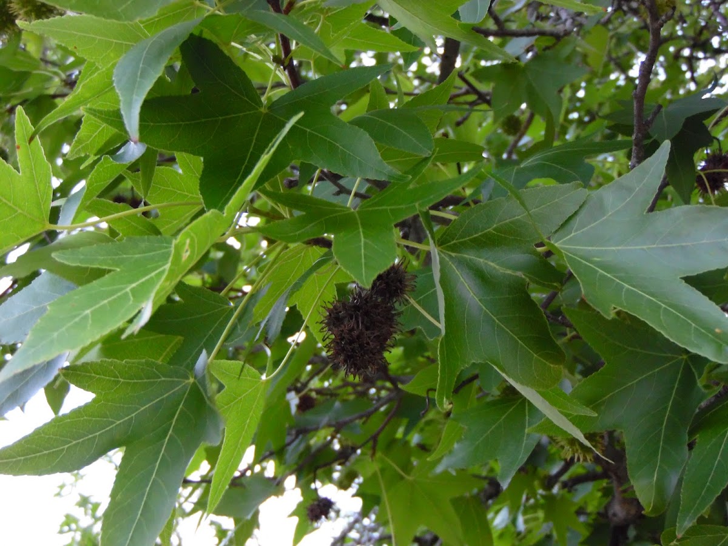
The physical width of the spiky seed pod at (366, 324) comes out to 2.9 centimetres.
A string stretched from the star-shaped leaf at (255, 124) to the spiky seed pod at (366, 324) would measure 9.2 centimetres.
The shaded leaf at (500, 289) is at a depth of 37.7 centimetres.
